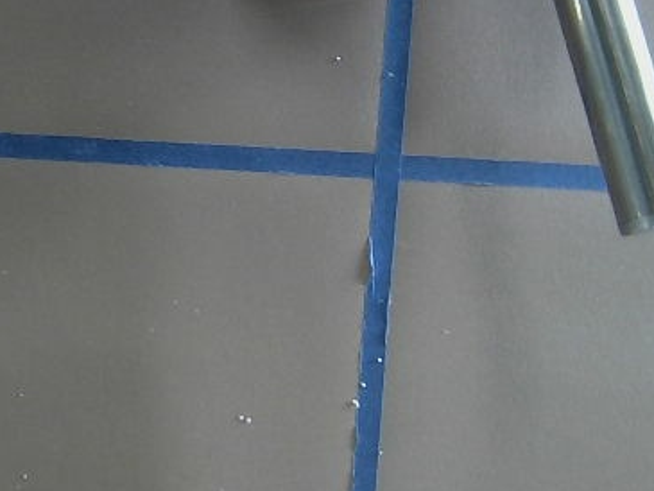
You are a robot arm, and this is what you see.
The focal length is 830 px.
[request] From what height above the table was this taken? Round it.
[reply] 33 cm.
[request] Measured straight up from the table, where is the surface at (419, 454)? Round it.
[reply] 0 cm.
